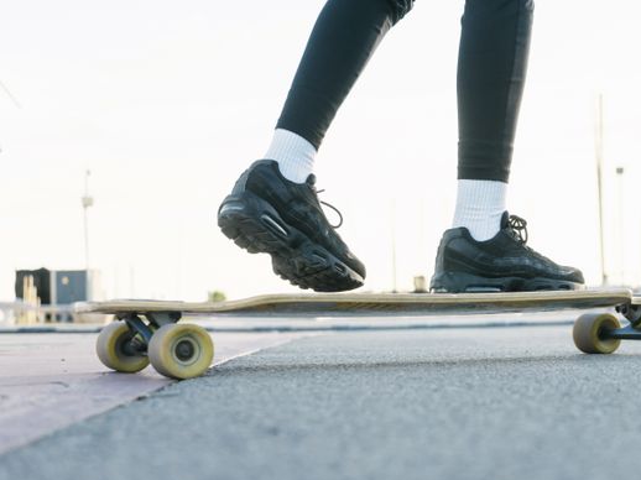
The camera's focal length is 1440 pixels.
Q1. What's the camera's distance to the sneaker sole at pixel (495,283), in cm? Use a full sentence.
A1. From the lens, the sneaker sole at pixel (495,283) is about 237.2 cm away.

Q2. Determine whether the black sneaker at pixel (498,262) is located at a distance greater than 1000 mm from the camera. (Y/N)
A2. Y.

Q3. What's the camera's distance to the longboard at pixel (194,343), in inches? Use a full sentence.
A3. The camera sees the longboard at pixel (194,343) at a depth of 84.3 in.

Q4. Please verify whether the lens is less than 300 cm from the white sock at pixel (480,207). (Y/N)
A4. Y.

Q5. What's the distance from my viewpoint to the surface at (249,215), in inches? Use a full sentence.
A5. The distance between the lens and the surface at (249,215) is 86.2 in.

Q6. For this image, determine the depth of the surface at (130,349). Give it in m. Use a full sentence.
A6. The distance from the camera to the surface at (130,349) is 2.355 m.

